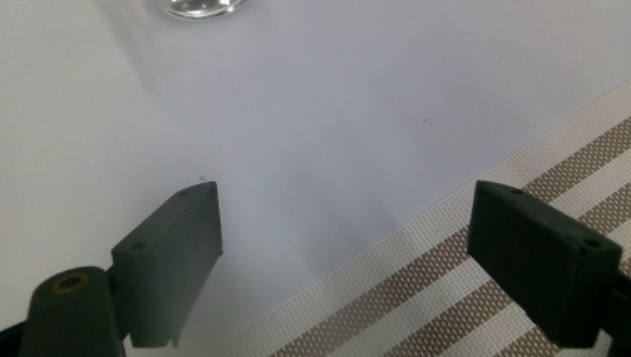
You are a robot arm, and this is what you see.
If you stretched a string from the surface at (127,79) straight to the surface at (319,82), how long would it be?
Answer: 0.100 m.
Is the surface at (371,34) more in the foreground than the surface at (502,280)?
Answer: No.
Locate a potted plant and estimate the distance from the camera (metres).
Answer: Not found.
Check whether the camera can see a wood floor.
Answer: No.
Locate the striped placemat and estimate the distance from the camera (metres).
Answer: (476,298), 0.131 m
